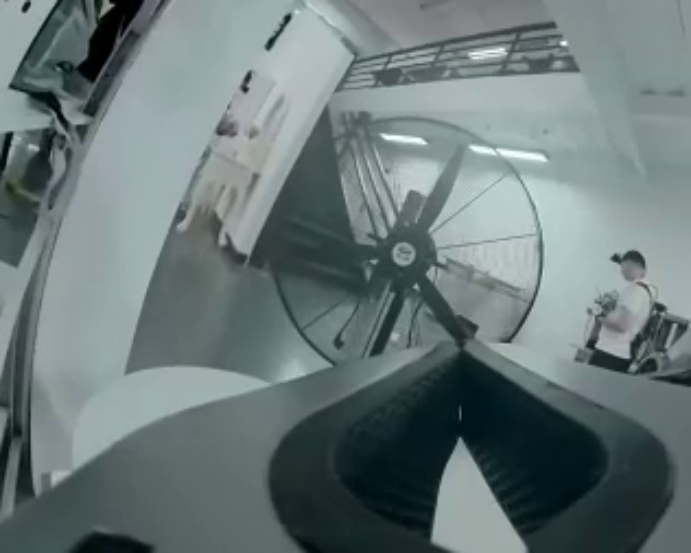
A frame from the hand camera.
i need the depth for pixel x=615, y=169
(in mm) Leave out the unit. 2548
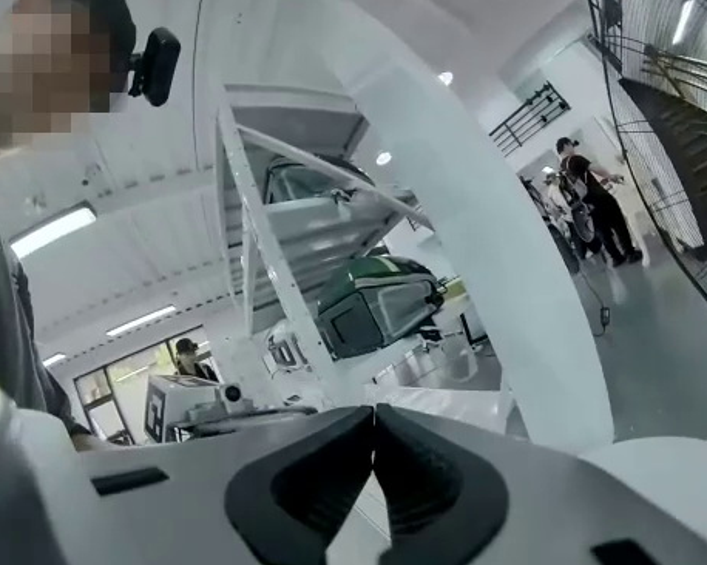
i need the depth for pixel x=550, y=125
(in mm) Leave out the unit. 3303
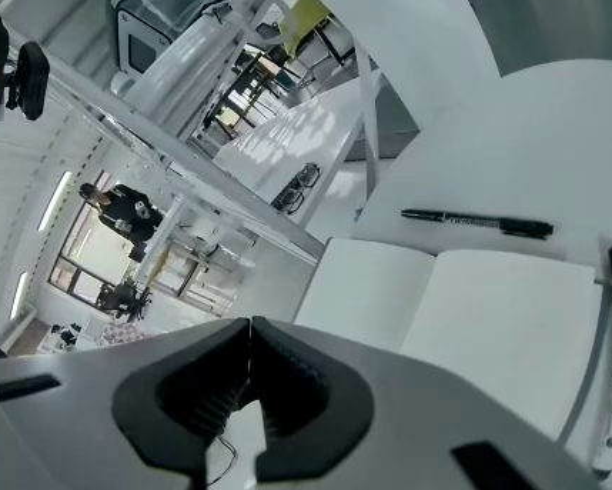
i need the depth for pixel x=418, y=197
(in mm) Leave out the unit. 253
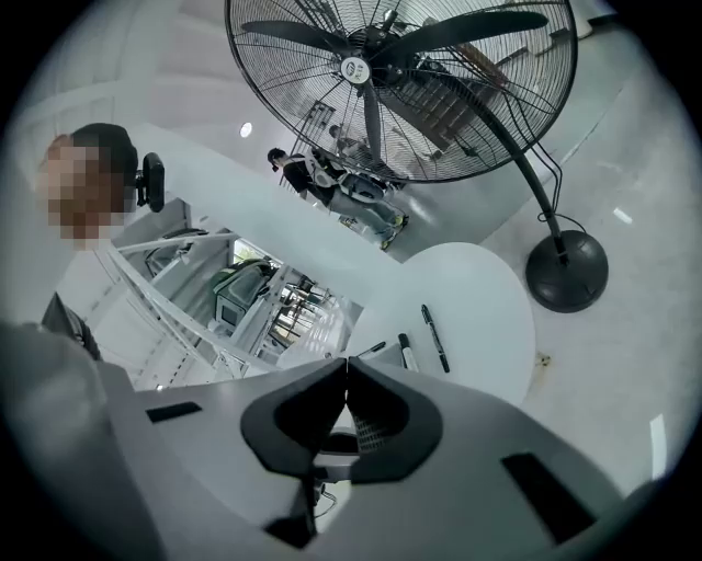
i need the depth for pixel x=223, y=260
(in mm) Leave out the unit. 974
